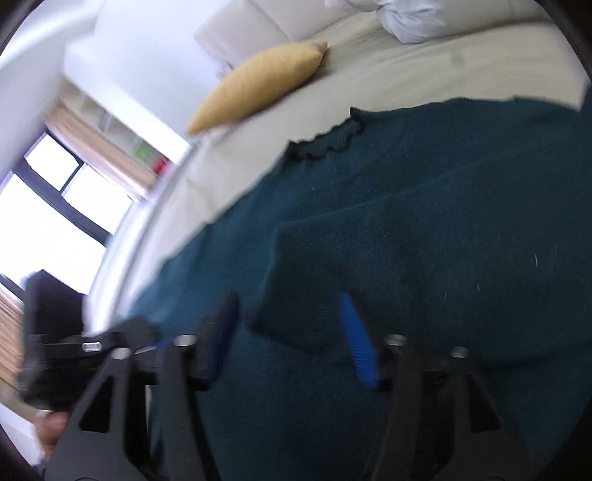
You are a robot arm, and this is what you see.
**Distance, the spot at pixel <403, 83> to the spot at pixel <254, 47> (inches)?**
About 60.8 inches

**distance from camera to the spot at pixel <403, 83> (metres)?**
About 0.196 metres

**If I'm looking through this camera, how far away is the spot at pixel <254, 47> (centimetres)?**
About 116.2 centimetres

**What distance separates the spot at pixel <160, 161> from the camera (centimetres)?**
About 199.5 centimetres

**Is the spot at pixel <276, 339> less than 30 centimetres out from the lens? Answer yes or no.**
Yes

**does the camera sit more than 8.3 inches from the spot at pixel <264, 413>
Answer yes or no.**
No

